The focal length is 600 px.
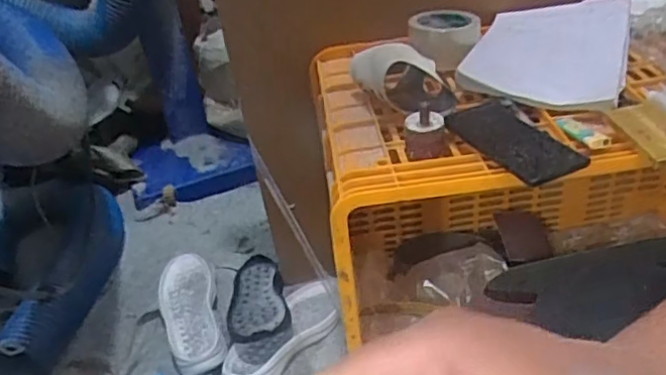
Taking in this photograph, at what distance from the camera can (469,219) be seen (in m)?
1.132

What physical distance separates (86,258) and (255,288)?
0.364m

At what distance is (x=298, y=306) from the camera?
111.0 centimetres

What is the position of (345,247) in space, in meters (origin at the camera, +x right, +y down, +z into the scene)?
(0.014, 0.064, 0.638)

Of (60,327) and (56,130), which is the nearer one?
(56,130)

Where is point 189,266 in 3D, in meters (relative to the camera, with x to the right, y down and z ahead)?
(-0.279, 0.155, 1.182)

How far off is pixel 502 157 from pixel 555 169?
54mm

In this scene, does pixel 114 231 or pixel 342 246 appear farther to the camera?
pixel 114 231

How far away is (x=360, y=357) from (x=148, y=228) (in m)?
1.306

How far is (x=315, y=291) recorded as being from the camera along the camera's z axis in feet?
3.709

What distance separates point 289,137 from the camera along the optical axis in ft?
3.374

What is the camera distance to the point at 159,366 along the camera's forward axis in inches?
42.26

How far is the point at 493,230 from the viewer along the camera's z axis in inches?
45.15

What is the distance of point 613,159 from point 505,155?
11.4 centimetres

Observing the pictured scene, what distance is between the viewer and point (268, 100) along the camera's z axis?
97.3cm

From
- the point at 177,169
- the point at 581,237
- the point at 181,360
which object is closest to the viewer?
the point at 181,360

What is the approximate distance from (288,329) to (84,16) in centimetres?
84.2

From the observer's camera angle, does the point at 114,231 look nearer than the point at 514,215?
No

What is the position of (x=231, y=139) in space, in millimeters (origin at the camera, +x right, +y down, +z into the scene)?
(-266, -126, 1603)

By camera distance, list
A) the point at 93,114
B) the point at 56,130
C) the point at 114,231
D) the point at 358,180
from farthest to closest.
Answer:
the point at 93,114 > the point at 114,231 > the point at 56,130 > the point at 358,180

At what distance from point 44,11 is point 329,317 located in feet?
3.010

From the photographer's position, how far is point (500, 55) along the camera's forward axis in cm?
78.5

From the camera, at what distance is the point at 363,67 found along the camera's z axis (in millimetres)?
789
